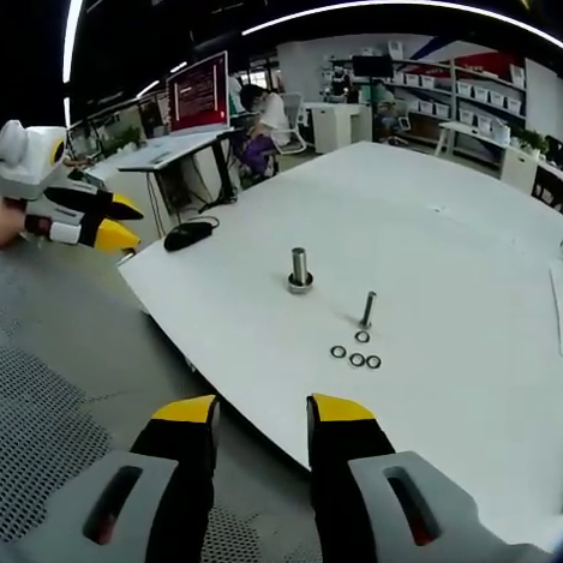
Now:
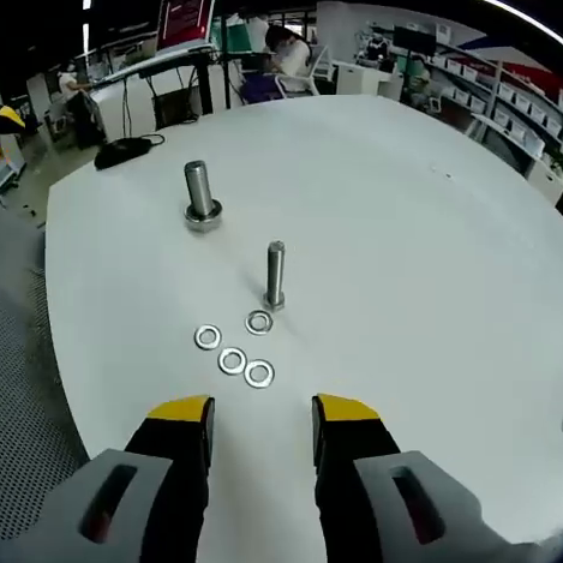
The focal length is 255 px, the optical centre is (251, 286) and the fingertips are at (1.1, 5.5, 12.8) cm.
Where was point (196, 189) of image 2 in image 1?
[299, 267]
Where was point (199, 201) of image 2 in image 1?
[300, 274]
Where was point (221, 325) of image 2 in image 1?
[342, 344]
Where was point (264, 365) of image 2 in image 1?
[375, 358]
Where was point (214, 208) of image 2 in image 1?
[308, 277]
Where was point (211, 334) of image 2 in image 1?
[340, 348]
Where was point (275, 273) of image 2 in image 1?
[370, 308]
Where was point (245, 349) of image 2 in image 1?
[361, 352]
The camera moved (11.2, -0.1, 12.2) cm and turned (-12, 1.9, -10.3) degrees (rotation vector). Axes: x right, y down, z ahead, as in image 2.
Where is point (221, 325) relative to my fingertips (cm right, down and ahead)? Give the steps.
Match in image 1: (342, 344)
Lens distortion: too large to triangulate
Depth ≈ 17.6 cm
Right of the camera = (x - centre x) × depth / focal length = (221 - 251) × 17.6 / 255 = -2.1 cm
Down from the camera = (y - centre y) × depth / focal length = (325 - 286) × 17.6 / 255 = 2.7 cm
Offset = (right, down, depth) - fingertips = (-2.1, 2.7, 17.6) - (1.1, 5.5, 12.8) = (-3.2, -2.8, 4.8) cm
Between the fingers? no
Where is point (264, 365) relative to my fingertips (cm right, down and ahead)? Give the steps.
Match in image 1: (375, 358)
Lens distortion: too large to triangulate
Depth ≈ 15.7 cm
Right of the camera = (x - centre x) × depth / focal length = (264 - 251) × 15.7 / 255 = 0.8 cm
Down from the camera = (y - centre y) × depth / focal length = (365 - 286) × 15.7 / 255 = 4.9 cm
Offset = (right, down, depth) - fingertips = (0.8, 4.9, 15.7) - (1.1, 5.5, 12.8) = (-0.3, -0.6, 2.9) cm
Between the fingers? no
